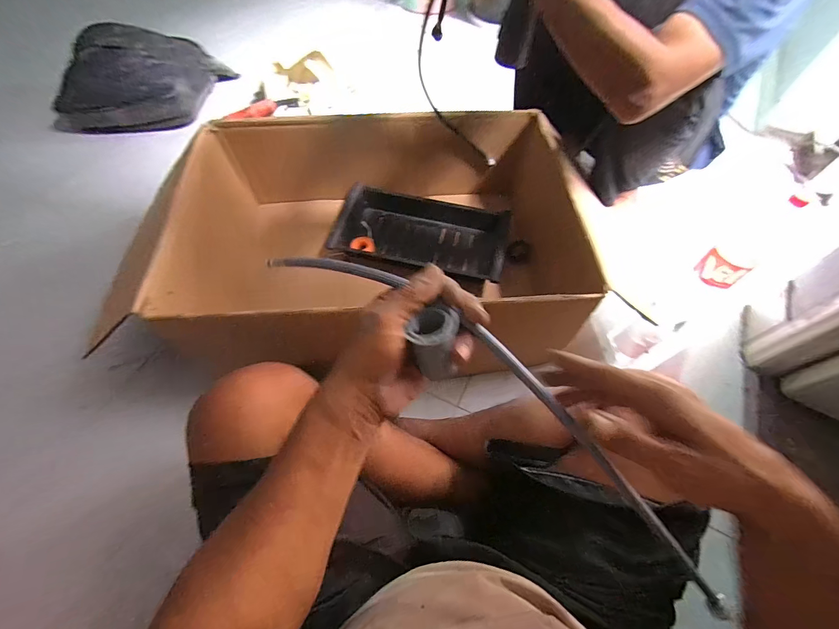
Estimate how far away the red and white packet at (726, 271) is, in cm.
67.3
